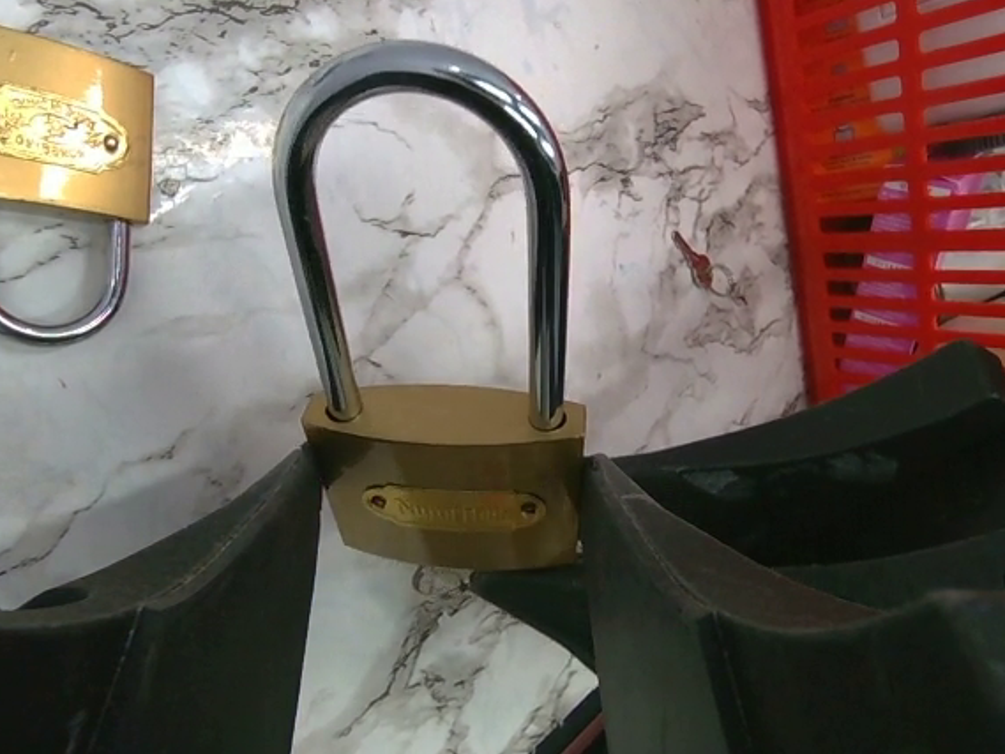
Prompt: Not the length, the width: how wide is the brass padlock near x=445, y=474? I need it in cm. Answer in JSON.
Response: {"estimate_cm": 4.7}

